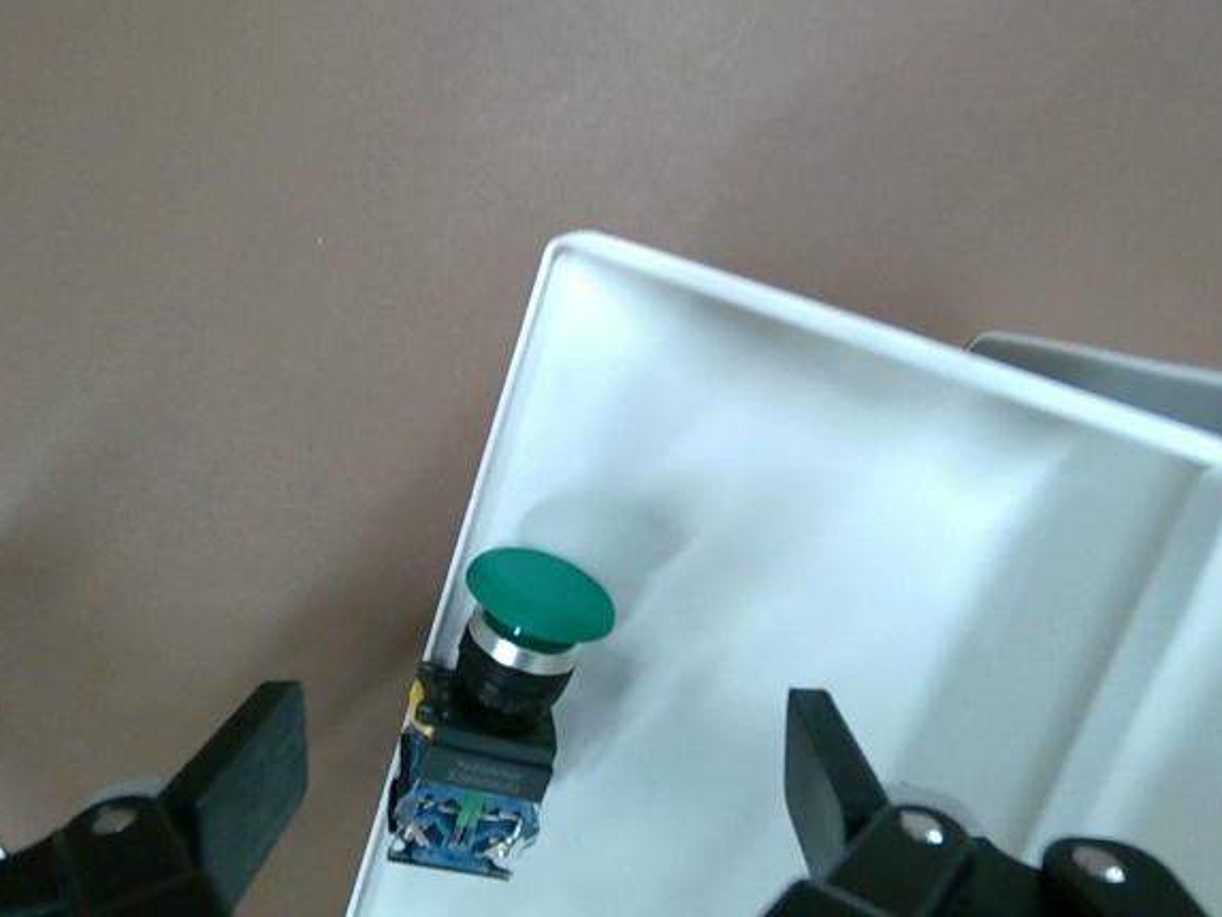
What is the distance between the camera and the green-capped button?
around 8.1 in
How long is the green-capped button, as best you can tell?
around 1.5 in
